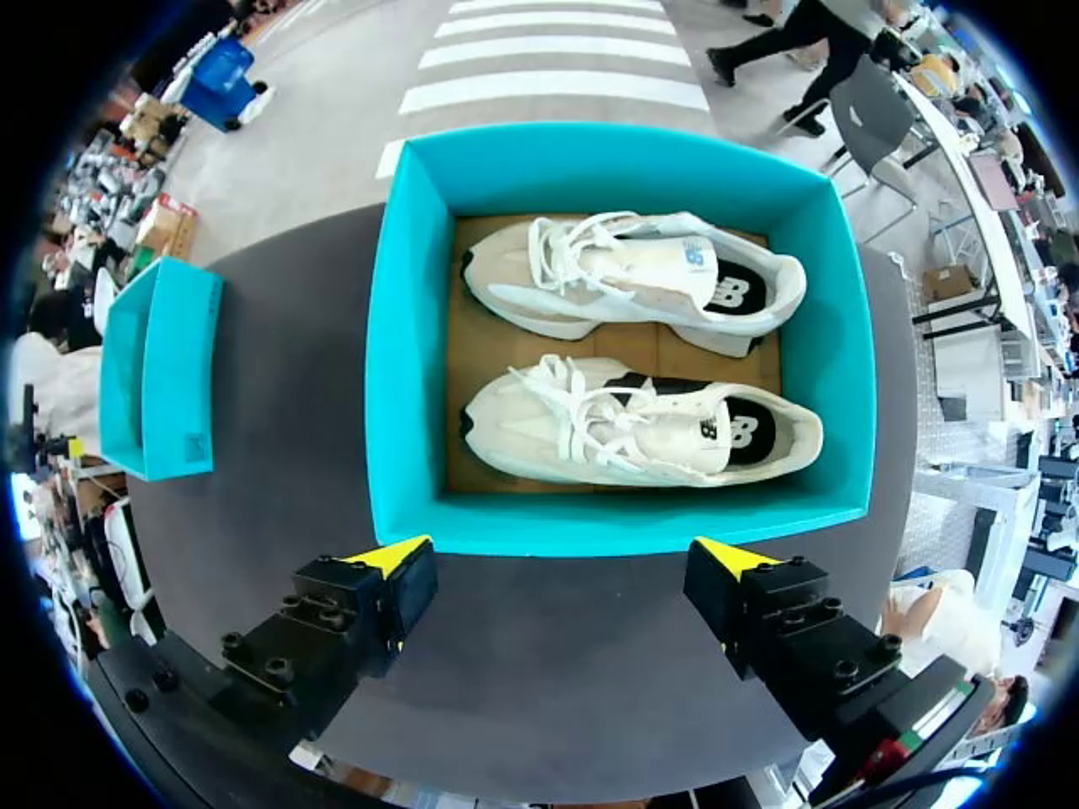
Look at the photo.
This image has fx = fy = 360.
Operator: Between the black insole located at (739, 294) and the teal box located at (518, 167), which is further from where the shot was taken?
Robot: Looks like the black insole.
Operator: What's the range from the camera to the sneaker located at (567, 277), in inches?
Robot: 9.3 in.
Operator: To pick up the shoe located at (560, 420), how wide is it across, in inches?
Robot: Approximately 3.3 in.
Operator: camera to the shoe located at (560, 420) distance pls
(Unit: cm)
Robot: 24.9 cm.
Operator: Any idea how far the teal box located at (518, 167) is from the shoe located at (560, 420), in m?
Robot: It comes to 0.214 m.
